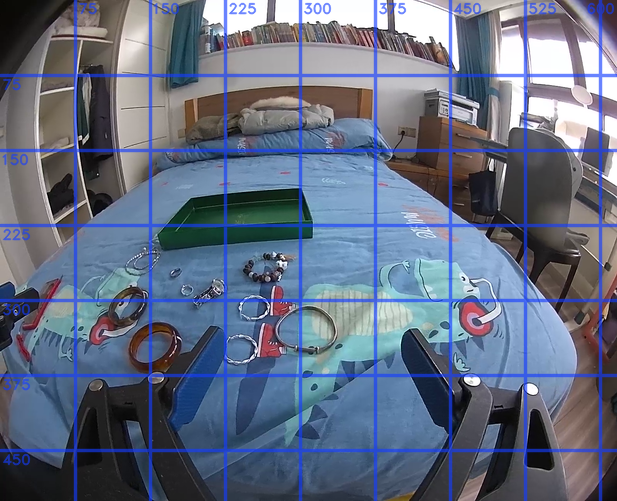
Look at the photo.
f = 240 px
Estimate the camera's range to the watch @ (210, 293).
12 inches
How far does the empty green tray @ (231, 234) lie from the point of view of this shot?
16 inches
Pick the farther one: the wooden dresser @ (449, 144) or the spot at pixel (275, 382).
The wooden dresser @ (449, 144)
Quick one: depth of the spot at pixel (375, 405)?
7 inches
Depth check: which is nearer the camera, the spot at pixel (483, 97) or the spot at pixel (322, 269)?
The spot at pixel (322, 269)
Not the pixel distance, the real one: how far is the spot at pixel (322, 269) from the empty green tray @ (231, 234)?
7 inches
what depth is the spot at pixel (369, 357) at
9 inches
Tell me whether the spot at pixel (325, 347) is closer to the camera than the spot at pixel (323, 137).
Yes
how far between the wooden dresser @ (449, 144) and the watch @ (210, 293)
74 inches
